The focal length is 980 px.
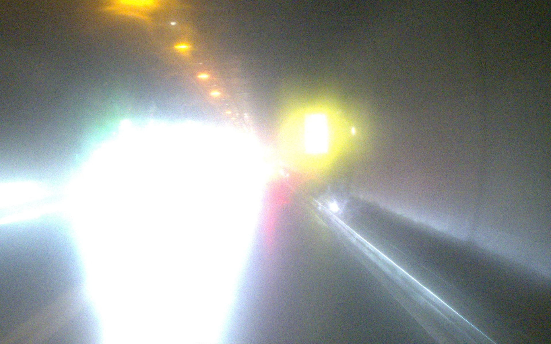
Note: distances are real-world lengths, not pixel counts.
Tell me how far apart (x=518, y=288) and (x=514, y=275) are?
32.9 inches

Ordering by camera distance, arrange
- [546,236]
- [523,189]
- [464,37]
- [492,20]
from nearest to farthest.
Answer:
[546,236]
[523,189]
[492,20]
[464,37]

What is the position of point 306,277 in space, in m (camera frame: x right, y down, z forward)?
(2.45, 8.15, 73.85)

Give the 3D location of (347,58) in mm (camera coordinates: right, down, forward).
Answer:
(5564, -8226, 73750)

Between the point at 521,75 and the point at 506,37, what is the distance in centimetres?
75

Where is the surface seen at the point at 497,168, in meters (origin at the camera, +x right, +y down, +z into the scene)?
(3.14, 0.01, 13.80)

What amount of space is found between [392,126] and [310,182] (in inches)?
292

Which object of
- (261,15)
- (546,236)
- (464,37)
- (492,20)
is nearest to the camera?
(546,236)

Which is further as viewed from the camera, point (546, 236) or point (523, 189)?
point (523, 189)

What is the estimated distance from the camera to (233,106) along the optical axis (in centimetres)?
7438

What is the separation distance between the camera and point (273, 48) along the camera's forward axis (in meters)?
73.9

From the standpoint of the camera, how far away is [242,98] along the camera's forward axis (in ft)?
243

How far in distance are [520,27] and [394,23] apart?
6183cm

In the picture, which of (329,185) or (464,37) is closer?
(464,37)

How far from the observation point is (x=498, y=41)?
44.0 ft

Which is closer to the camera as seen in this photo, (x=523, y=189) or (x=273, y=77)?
(x=523, y=189)

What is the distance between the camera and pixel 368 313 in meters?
73.2

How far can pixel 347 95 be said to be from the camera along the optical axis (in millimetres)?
74000

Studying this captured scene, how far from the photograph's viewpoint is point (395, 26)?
240 feet

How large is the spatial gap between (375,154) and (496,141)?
2364 inches

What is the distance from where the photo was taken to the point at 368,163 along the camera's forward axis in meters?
74.0

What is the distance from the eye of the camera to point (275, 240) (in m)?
74.0

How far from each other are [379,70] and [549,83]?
62740 millimetres
